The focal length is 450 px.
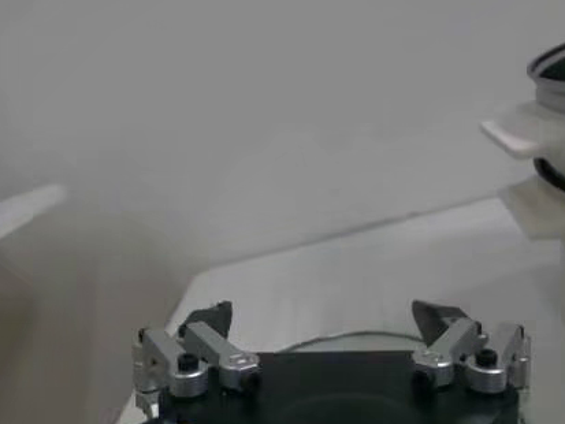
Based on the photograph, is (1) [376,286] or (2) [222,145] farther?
(2) [222,145]

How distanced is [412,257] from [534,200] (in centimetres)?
25.6

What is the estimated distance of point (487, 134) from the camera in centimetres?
31.5

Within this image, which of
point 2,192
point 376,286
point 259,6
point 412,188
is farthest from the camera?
point 2,192

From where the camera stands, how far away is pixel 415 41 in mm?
581

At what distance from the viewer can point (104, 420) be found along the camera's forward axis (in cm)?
89.5

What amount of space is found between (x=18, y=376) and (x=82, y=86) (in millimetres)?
582

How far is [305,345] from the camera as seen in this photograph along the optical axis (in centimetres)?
47.5

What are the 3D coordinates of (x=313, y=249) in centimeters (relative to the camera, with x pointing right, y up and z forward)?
(4.8, -5.7, 68.5)

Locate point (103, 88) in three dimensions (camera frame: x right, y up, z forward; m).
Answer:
(-0.254, 0.175, 0.645)

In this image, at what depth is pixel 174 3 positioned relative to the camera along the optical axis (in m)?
0.59

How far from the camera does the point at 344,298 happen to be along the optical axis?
532 mm

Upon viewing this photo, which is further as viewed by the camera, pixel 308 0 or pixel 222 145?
pixel 222 145

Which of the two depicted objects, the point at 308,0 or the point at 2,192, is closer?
the point at 308,0

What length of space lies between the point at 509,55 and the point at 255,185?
0.39 m

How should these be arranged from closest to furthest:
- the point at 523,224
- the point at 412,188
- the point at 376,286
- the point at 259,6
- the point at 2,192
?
the point at 523,224 < the point at 376,286 < the point at 259,6 < the point at 412,188 < the point at 2,192

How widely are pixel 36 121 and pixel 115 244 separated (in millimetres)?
219

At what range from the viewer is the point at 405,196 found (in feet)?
2.18

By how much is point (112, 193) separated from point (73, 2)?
27.2 cm

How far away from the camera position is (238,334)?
54.0 cm

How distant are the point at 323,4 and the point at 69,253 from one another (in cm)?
55.6

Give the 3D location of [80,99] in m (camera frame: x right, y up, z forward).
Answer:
(-0.291, 0.162, 0.654)

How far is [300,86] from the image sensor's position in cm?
61.8
